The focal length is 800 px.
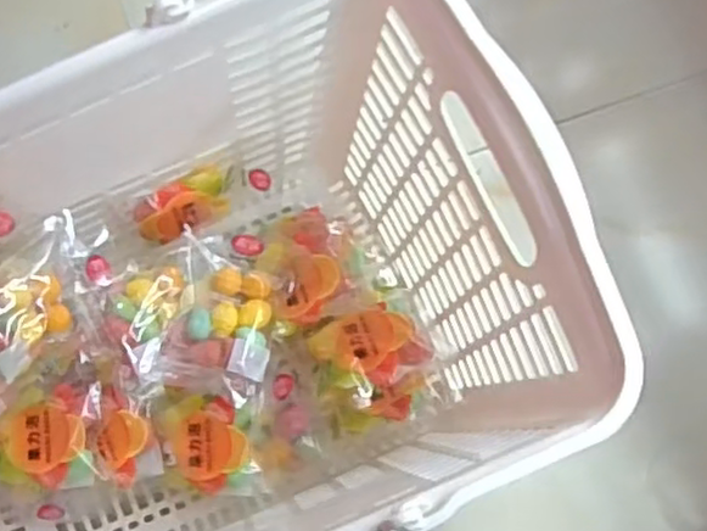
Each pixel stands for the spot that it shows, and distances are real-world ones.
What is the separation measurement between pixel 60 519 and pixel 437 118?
38.9cm

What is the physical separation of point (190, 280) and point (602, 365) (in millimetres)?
283

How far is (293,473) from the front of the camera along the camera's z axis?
23.00 inches

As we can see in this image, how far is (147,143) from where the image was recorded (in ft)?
1.797

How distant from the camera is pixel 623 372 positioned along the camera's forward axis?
1.384 feet

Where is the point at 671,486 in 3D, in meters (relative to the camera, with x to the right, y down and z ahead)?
(0.233, 0.172, 0.645)

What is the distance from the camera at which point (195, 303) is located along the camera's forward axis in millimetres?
573

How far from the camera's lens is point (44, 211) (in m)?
0.536

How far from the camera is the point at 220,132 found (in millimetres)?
565

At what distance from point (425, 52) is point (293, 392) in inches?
9.44

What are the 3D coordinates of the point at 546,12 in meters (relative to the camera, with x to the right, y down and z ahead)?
(0.150, -0.202, 0.753)

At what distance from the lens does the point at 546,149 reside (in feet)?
1.460

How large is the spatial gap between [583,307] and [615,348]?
0.027 metres

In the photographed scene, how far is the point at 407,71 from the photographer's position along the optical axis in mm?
516

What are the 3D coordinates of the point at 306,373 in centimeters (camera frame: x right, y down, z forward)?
(-3.7, 7.9, 57.8)

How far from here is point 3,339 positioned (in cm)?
50.4
